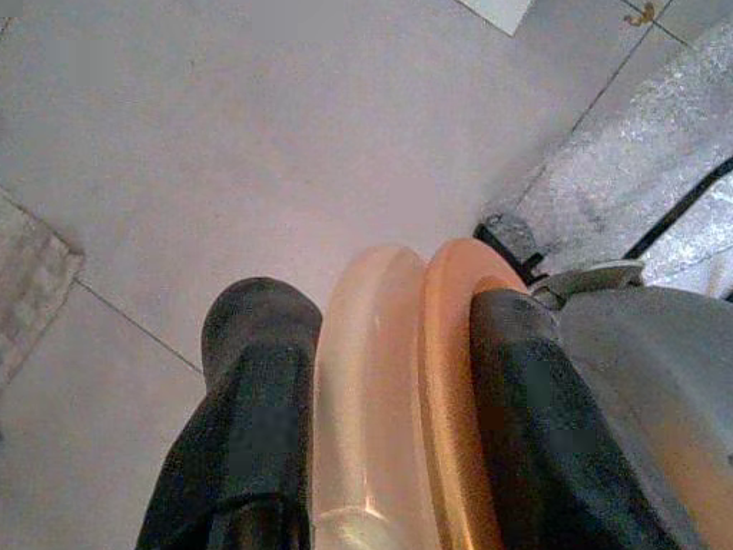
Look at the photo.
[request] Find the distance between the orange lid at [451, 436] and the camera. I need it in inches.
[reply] Around 2.8 inches.
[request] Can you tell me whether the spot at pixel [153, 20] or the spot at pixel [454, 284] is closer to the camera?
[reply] The nearer one is the spot at pixel [454, 284].
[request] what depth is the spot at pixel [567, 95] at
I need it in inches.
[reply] The depth is 23.4 inches.
